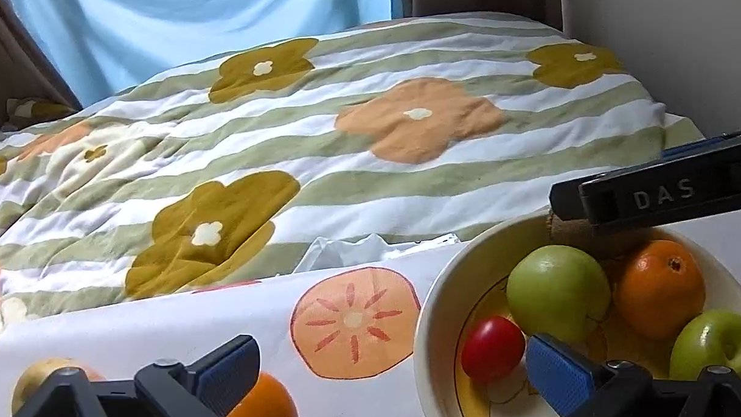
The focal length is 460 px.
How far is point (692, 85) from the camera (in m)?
0.81
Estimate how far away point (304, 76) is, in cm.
95.2
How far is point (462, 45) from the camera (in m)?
0.98
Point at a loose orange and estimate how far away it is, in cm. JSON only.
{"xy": [263, 414], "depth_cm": 19.3}
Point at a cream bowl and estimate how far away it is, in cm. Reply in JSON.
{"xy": [436, 302], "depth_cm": 23.4}
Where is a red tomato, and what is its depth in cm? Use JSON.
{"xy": [492, 349], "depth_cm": 22.0}
